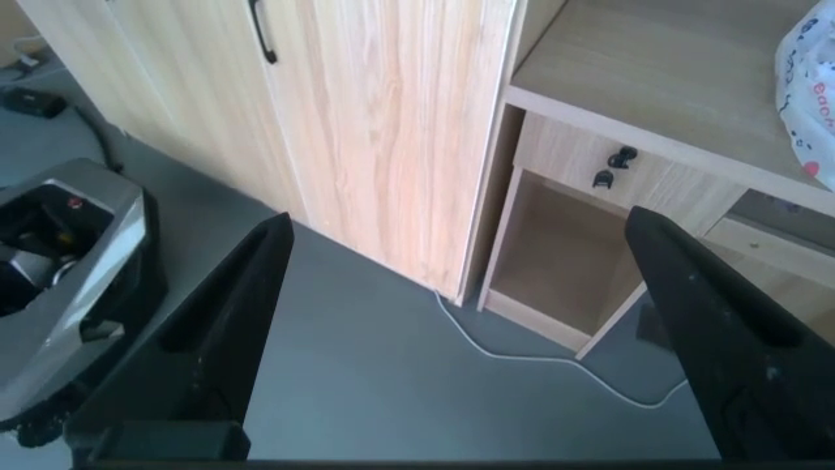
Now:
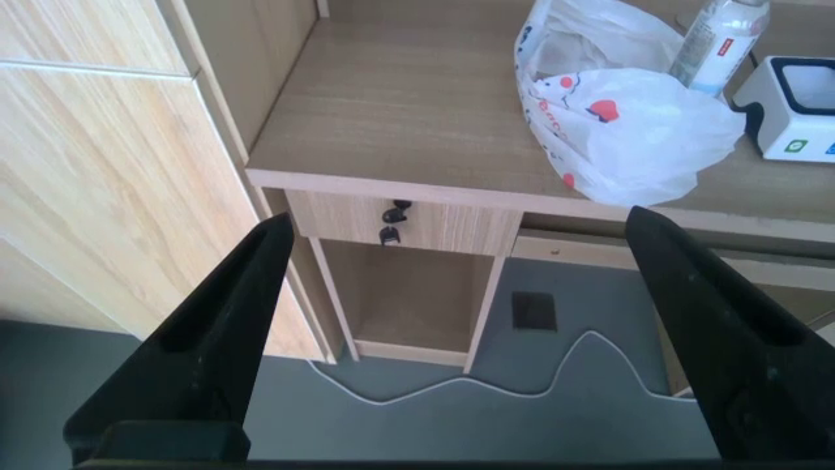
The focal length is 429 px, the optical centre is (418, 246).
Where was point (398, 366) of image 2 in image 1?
[515, 329]
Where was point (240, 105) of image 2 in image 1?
[526, 31]
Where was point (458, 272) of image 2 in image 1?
[601, 263]
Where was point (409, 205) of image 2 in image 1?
[634, 156]
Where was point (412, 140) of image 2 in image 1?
[658, 100]
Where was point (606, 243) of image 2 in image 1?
[817, 250]
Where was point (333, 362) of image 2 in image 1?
[459, 304]
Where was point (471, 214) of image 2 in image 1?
[689, 181]
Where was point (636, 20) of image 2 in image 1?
out of view
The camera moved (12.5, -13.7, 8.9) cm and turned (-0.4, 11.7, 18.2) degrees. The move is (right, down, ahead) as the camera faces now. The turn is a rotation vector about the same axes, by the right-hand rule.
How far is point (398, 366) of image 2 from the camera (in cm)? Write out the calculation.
In image 1: (515, 329)
Lens distortion: small
With the camera's turn undone = (515, 329) rotated by (0.4, -11.7, -18.2) degrees = (447, 304)
Parallax in y = 304 - 366 = -62 px
Pixels from centre = 304 - 246 = 58 px
Depth = (focal length × move down - pixels from centre × move ahead) / parallax = (429 × (-13.7) - 58 × 8.9) / (-62) = (-5877.3 - 516.2) / (-62) = -6393.5 / (-62) = 103.1 cm
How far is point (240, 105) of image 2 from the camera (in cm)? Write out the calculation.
In image 1: (526, 31)
Lens distortion: small
With the camera's turn undone = (526, 31) rotated by (0.4, -11.7, -18.2) degrees = (366, 21)
Parallax in x = 366 - 240 = 126 px
Pixels from centre = 366 - 418 = -52 px
Depth = (focal length × move right - pixels from centre × move ahead) / parallax = (429 × 12.5 - (-52) × 8.9) / 126 = (5362.5 - (-462.8)) / 126 = 5825.3 / 126 = 46.2 cm
